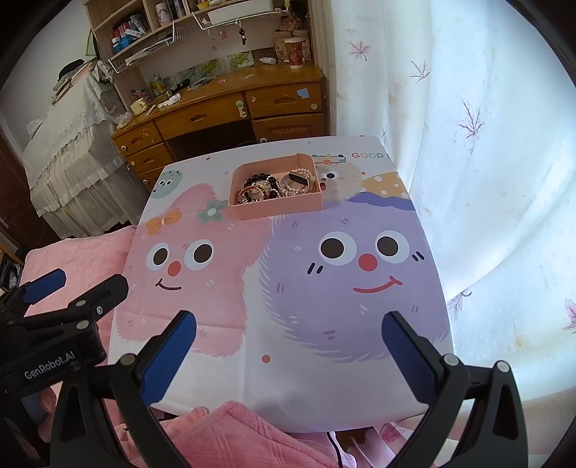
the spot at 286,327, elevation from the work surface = 0.0 cm.
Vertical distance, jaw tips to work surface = 20.9 cm.
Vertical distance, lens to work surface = 33.8 cm.
